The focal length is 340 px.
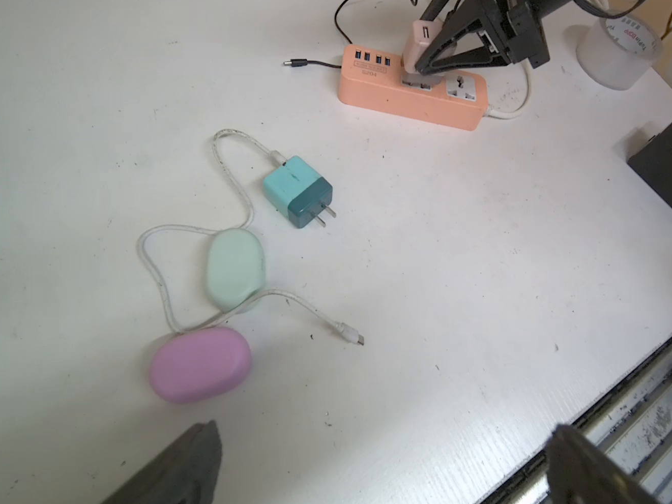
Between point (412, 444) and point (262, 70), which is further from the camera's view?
point (262, 70)

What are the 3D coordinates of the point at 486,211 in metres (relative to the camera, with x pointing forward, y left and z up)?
(0.322, -0.151, 0.038)

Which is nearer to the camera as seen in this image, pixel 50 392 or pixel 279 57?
pixel 50 392

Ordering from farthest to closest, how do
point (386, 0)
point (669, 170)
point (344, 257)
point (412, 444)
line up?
point (386, 0), point (669, 170), point (344, 257), point (412, 444)

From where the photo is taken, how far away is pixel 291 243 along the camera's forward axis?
11.59 inches

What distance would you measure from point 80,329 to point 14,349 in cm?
3.6

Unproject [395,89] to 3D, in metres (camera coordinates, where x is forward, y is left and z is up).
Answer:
(0.335, -0.061, 0.153)

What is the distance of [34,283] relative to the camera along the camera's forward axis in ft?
0.88

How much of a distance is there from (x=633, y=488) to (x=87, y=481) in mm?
275

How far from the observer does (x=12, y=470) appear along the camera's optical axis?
0.743ft

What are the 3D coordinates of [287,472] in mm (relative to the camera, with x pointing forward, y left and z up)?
(231, 30, -135)

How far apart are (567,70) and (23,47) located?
0.60m

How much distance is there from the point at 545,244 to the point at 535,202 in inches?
1.84

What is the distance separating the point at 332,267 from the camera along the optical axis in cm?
28.9

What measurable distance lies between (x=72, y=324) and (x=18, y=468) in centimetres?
7.9

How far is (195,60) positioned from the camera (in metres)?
0.36

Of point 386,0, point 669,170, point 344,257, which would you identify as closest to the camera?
point 344,257

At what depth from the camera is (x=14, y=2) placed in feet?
1.22

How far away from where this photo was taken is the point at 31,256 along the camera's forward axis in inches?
10.87

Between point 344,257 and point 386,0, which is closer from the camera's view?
point 344,257

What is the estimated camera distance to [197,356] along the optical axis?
0.23 metres

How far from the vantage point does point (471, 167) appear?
0.34 meters

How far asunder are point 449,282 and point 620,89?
0.39 meters
